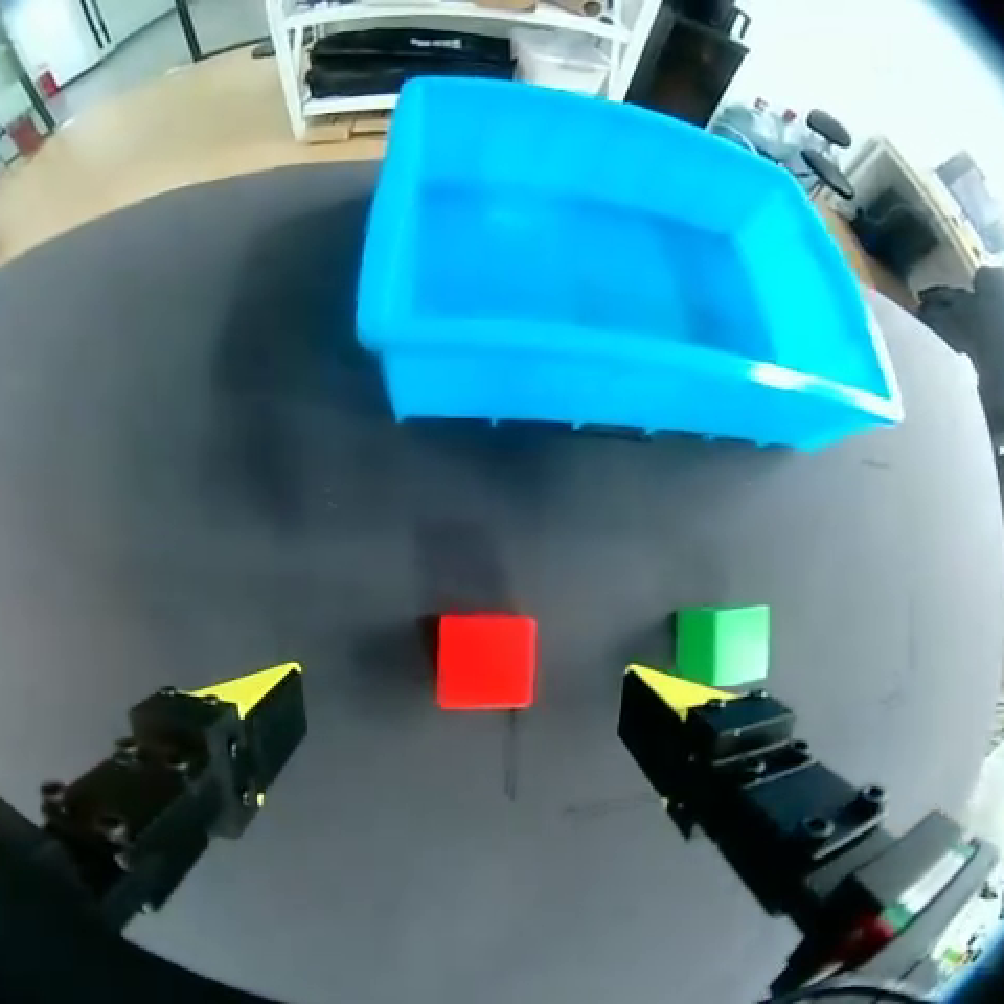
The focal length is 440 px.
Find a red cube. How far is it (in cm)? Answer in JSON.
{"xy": [486, 649], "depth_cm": 13.1}
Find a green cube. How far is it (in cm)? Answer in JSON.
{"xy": [722, 639], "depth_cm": 13.7}
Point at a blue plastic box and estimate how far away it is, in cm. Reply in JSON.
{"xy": [582, 260], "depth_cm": 19.2}
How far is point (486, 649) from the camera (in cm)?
13.1
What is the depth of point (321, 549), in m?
0.16
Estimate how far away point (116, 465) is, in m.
0.16
